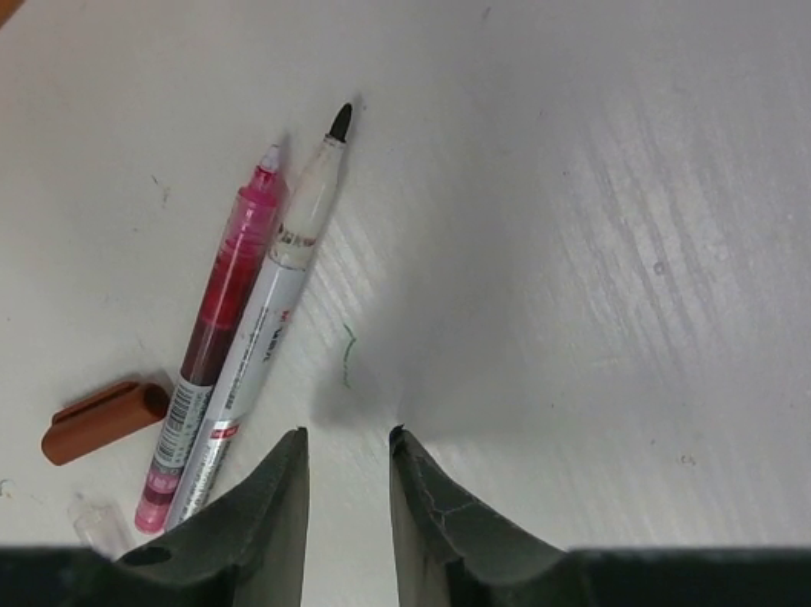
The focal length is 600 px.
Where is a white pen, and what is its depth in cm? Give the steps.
Location: (275, 295)
Endpoints: (245, 311), (284, 327)
Size in the image = √((284 − 245)² + (327 − 311)²) = 42 px
Physical size ≈ 1.0 cm
Distance = focal length × physical size ÷ size in the image = 600 × 1.0 ÷ 42 = 14.3 cm
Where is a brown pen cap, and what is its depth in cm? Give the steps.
Location: (126, 406)
Endpoints: (92, 395), (113, 440)
Size in the image = √((113 − 92)² + (440 − 395)²) = 50 px
Physical size ≈ 1.4 cm
Distance = focal length × physical size ÷ size in the image = 600 × 1.4 ÷ 50 = 16.8 cm
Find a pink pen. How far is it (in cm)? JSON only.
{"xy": [255, 207], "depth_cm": 13.5}
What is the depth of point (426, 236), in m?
0.132
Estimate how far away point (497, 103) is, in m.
0.118
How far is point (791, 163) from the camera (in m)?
0.111
